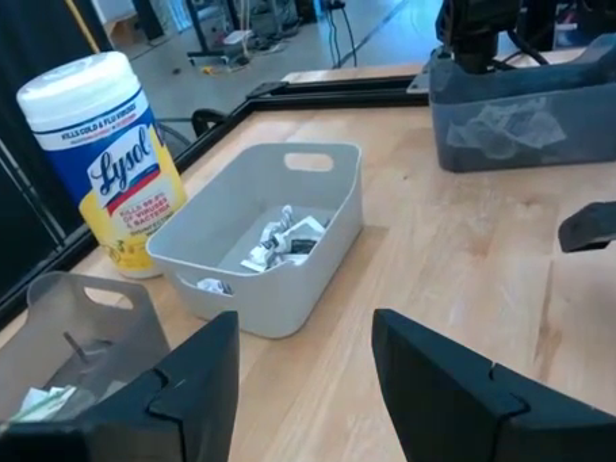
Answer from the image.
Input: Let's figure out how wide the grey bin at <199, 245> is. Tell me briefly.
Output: The grey bin at <199, 245> measures 21.5 centimeters across.
